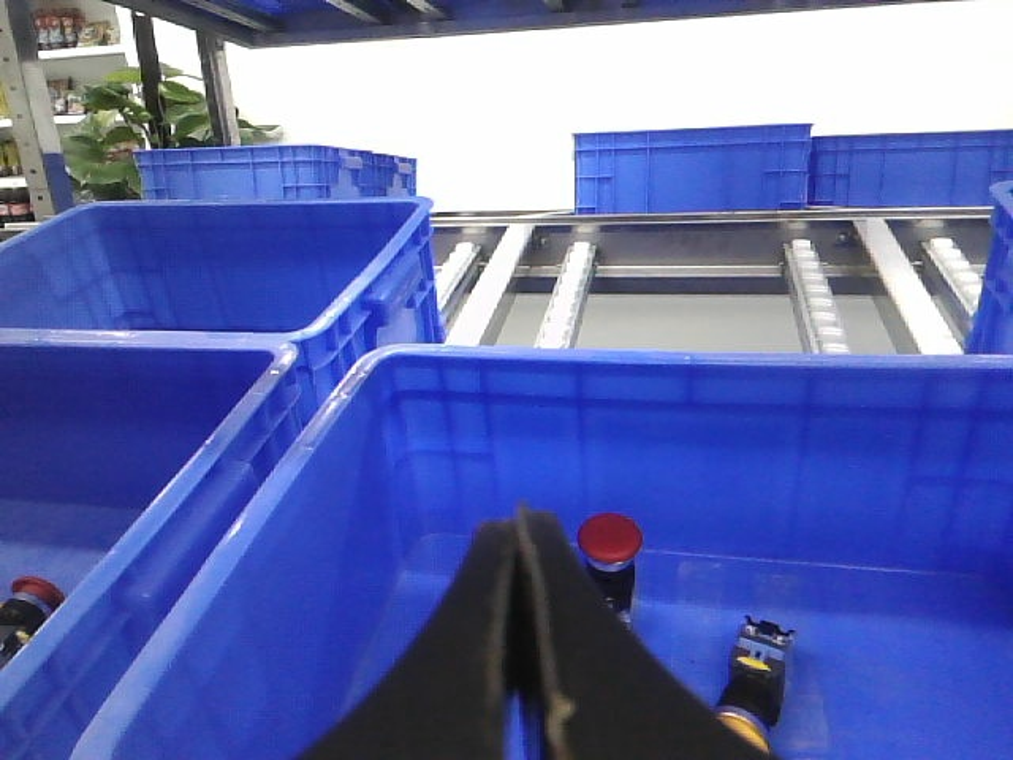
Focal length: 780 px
which farther the blue crate at (x=820, y=494) or the blue box at (x=333, y=277) ... The blue box
the red button at (x=610, y=537) span across ... 3.8 centimetres
camera range to the red button at (x=610, y=537) ... 47.1 centimetres
